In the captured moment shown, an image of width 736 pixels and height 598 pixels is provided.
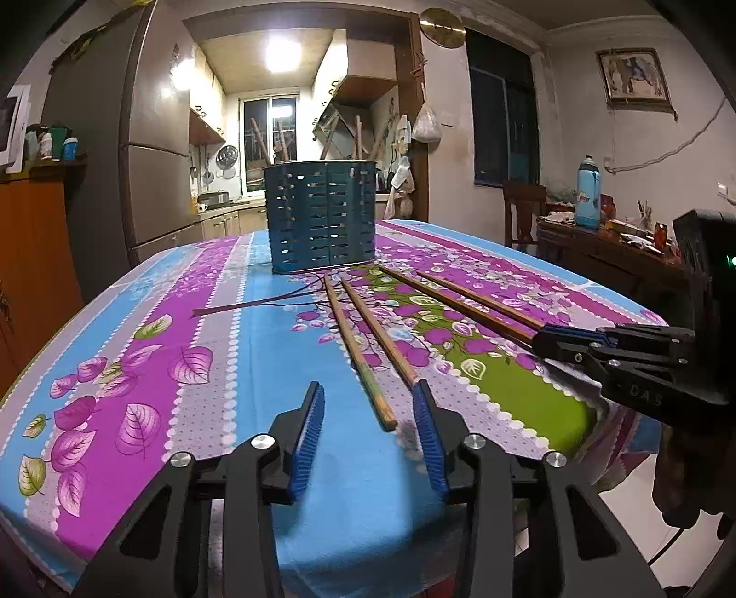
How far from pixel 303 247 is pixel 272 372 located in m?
0.212

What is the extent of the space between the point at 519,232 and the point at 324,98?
79.07 inches

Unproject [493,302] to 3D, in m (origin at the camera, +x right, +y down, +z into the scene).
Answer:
(0.118, -0.009, 0.246)

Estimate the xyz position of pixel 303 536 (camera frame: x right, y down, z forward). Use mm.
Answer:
(-23, 80, 76)

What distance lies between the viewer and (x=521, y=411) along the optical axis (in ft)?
0.419

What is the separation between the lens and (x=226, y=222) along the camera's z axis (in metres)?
2.176

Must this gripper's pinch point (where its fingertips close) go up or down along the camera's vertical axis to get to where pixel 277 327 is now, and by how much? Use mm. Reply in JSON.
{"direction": "up", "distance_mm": 23}

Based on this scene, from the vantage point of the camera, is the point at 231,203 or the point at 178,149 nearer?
the point at 178,149

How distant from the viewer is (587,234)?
0.771 metres

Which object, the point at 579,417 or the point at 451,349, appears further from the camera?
the point at 451,349

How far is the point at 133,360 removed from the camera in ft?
0.557

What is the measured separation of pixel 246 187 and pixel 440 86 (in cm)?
274.5

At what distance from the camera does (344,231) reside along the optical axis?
0.352m

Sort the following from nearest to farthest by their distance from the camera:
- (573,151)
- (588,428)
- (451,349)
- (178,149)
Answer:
(588,428) → (451,349) → (178,149) → (573,151)

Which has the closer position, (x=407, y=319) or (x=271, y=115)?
(x=407, y=319)

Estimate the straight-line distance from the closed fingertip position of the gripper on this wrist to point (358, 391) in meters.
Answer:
0.024

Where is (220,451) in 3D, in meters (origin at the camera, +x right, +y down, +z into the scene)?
(-0.069, 0.065, 0.109)

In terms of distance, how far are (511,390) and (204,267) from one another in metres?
0.462

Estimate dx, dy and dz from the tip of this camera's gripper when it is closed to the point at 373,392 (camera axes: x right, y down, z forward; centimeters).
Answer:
(0.4, 0.7, 1.5)

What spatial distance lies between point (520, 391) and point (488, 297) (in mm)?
144

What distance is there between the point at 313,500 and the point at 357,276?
0.268 metres

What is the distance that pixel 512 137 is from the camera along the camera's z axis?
166.7cm

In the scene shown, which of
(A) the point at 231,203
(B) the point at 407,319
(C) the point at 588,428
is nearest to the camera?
(C) the point at 588,428

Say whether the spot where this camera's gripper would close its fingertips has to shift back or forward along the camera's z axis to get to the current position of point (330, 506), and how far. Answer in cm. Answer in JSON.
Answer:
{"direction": "back", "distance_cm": 4.1}

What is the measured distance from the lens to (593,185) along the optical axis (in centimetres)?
87.8

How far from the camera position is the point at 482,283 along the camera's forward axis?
0.309m

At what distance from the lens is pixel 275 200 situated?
12.30 inches
